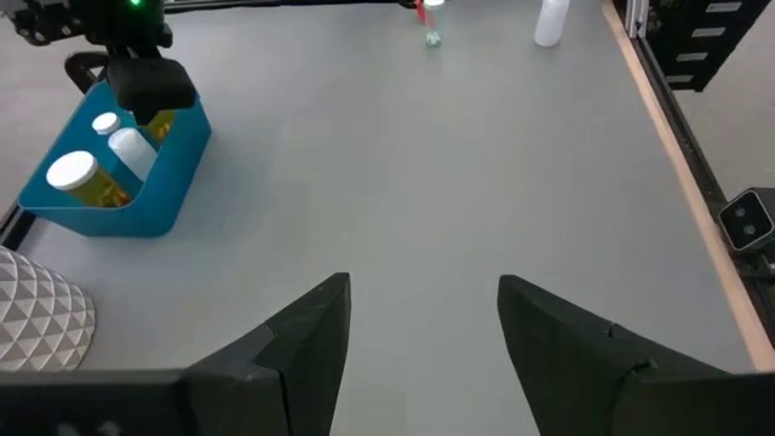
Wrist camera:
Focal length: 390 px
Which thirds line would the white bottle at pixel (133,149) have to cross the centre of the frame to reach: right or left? Right.
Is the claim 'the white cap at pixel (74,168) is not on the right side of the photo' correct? Yes.
